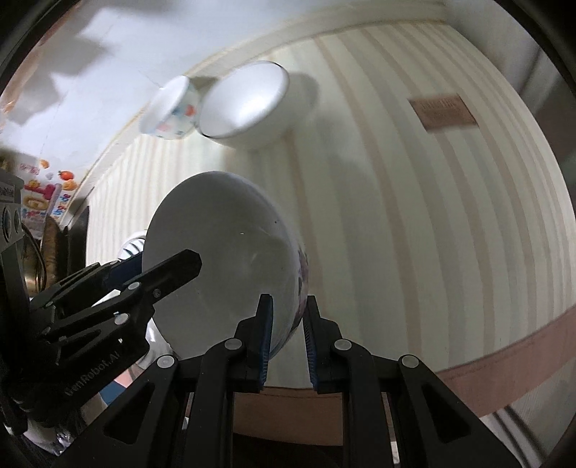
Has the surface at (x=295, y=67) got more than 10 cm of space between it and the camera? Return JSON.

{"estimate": true}

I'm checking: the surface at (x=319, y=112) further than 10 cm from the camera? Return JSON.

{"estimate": true}

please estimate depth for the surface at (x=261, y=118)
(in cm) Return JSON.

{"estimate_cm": 18.9}

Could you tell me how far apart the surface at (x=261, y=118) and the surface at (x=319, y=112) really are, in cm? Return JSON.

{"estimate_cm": 8.5}

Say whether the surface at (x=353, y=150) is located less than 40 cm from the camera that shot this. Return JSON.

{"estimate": true}

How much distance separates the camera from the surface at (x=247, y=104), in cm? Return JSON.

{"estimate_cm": 26.0}

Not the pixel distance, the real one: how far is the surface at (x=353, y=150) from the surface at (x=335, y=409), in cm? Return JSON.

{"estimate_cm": 27.3}

